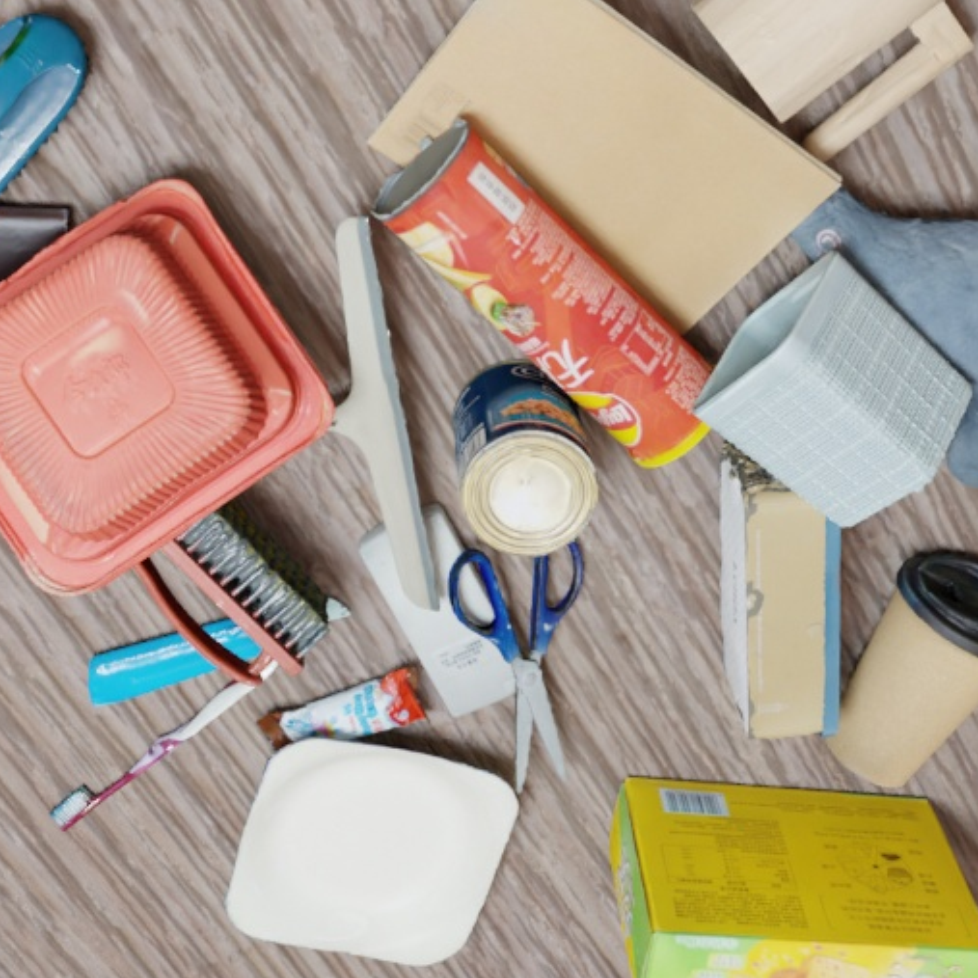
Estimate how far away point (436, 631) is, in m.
1.06
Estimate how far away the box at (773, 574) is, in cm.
104.6
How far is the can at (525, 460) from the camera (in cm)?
98.4
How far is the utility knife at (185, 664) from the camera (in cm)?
107.1
